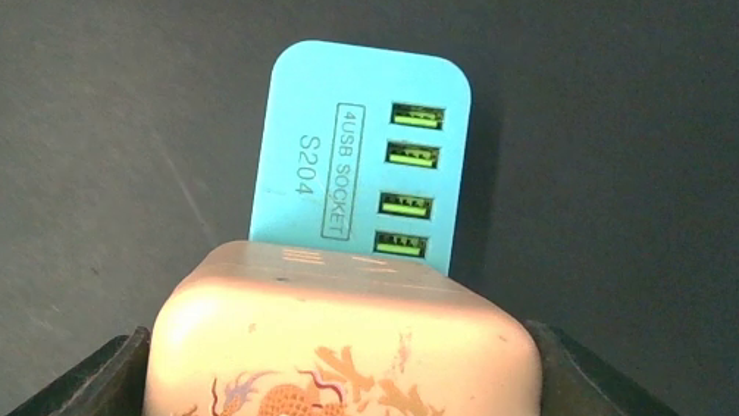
Q1. Does the teal USB socket block at (360, 159) fail to be farther from the lens than the beige plug?
(1) no
(2) yes
A1. (1)

Q2. If the beige plug and the teal USB socket block at (360, 159) were towed in a line straight toward the camera, would the beige plug be in front?
(1) yes
(2) no
A2. (1)

